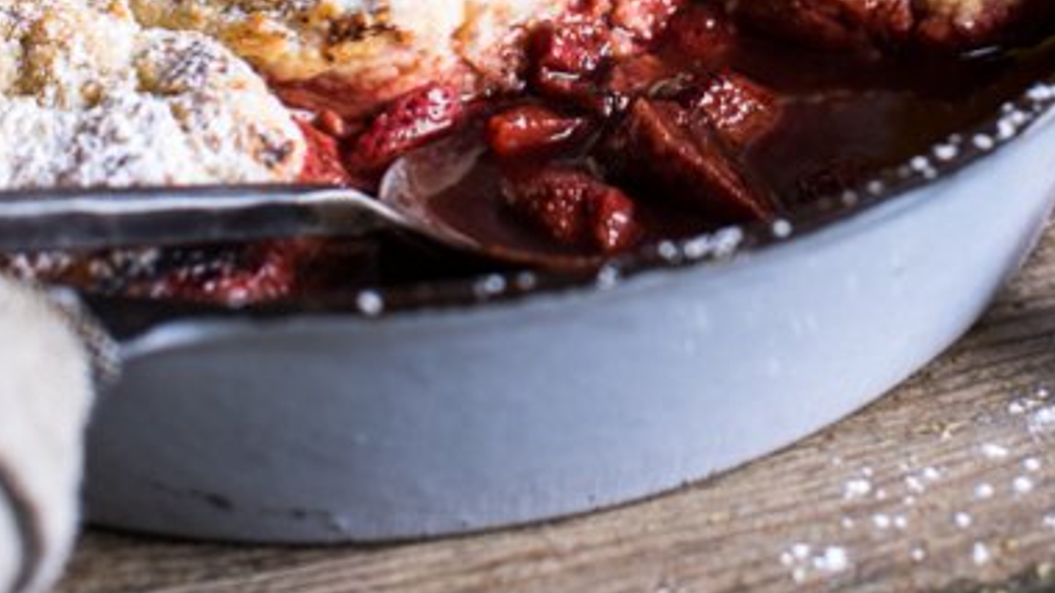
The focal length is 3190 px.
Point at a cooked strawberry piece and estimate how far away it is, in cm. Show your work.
Pixel: (686, 160)
Edge pixels: (627, 115), (766, 215)
Apparent span = √((766 − 627)² + (215 − 115)²) = 171 px
Real span ≈ 2.3 cm
Depth = focal length × real span ÷ apparent span = 3190 × 2.3 ÷ 171 = 42.9 cm
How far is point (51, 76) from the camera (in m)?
0.421
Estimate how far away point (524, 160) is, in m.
0.433
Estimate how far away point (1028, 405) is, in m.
0.426
